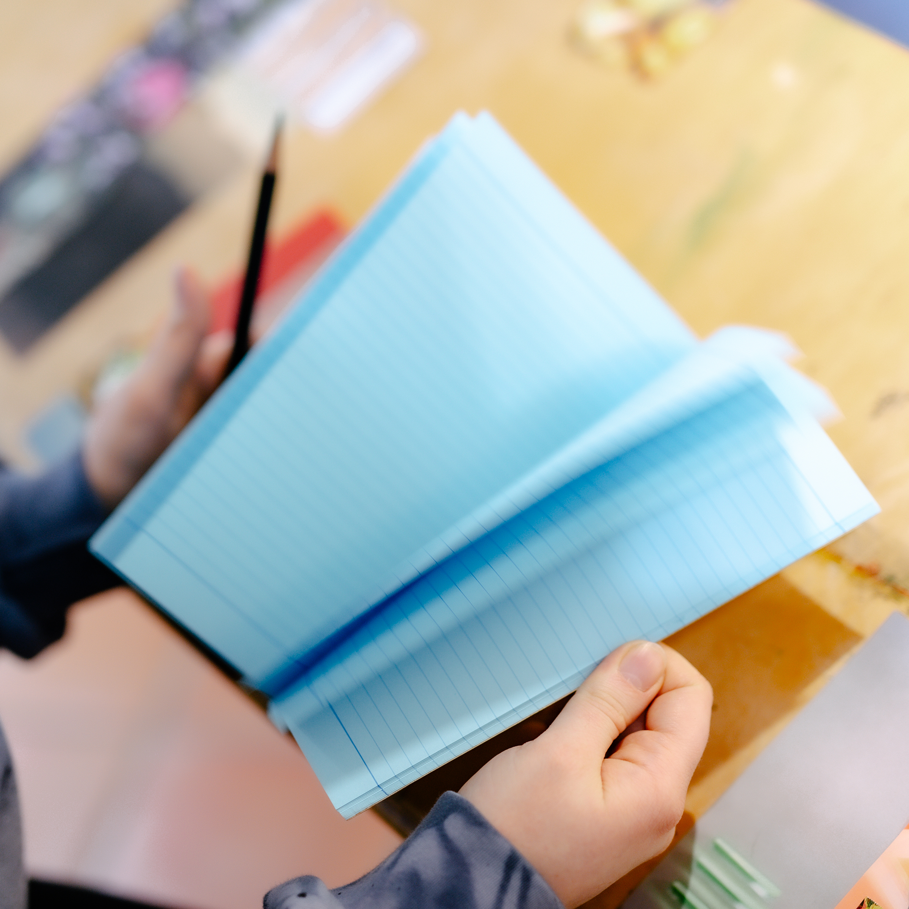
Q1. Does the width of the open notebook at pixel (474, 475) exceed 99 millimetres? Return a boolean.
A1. true

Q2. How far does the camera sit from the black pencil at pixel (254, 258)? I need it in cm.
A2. The depth is 37.4 centimetres.

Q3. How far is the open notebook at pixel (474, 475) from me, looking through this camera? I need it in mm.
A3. It's roughly 327 millimetres from the lens.

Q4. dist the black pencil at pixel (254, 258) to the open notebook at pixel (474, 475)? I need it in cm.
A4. About 12.6 centimetres.

